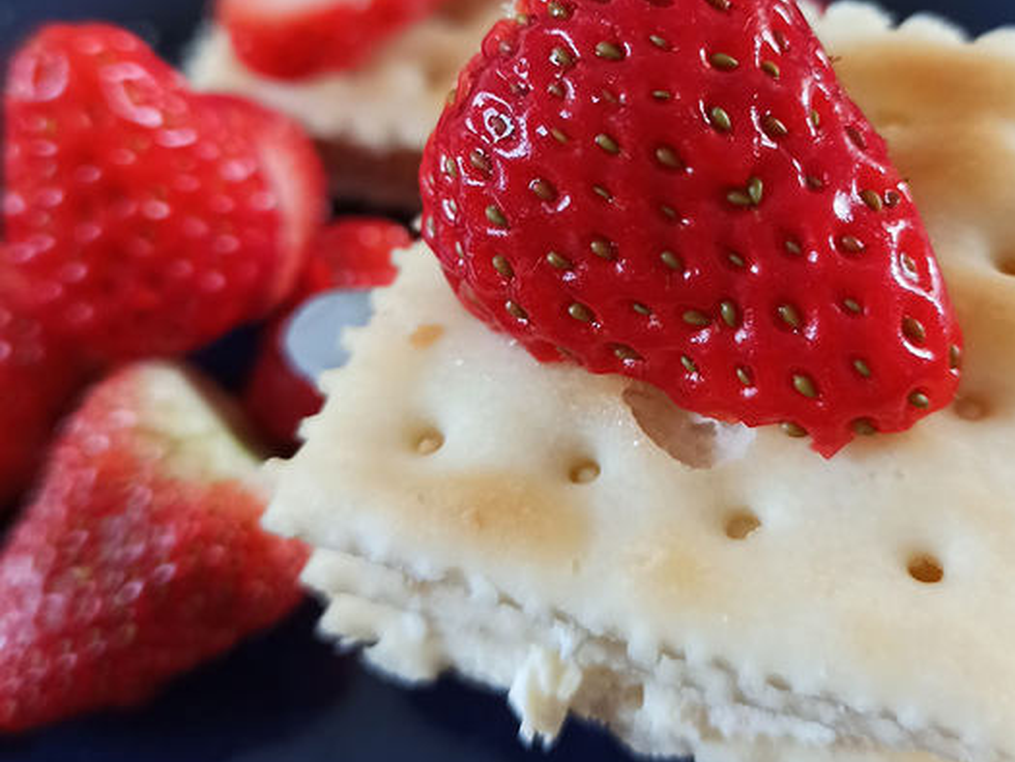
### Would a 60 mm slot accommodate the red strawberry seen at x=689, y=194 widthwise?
Yes.

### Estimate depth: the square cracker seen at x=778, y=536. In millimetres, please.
119

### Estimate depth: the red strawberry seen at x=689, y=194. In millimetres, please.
114

